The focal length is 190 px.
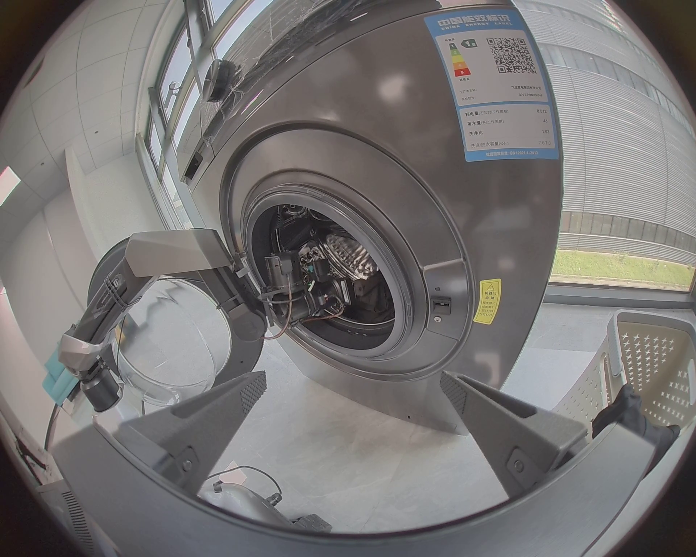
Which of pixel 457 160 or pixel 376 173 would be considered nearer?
pixel 457 160

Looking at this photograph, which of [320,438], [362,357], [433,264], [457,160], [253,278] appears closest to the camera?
[457,160]

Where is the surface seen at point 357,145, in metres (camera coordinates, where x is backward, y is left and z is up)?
(-0.135, -0.007, 0.109)

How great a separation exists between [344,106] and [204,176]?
1.010 ft

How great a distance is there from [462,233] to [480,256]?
2.5 cm

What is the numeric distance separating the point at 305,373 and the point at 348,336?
1.287ft

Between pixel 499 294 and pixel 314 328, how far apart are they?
1.182 ft

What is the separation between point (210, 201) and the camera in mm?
309

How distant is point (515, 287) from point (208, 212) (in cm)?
51.2

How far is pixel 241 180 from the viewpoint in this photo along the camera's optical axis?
0.233 metres

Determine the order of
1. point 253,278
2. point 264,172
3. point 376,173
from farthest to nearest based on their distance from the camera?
1. point 253,278
2. point 264,172
3. point 376,173

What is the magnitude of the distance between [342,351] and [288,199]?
11.94 inches

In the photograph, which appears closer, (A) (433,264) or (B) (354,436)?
(A) (433,264)

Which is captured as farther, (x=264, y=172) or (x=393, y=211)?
(x=264, y=172)

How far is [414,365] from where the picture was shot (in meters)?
0.272

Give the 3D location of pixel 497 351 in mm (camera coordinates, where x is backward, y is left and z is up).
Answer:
(-174, -172, -85)

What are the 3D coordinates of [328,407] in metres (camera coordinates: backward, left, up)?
(-0.561, 0.068, -0.437)

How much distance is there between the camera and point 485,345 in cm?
17.9

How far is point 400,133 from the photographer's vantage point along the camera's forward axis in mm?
114

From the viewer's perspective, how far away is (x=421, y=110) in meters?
0.097

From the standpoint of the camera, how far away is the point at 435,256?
16.2 cm

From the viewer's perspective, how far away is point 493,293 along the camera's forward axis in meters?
0.144

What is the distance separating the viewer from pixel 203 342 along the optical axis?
0.992 ft
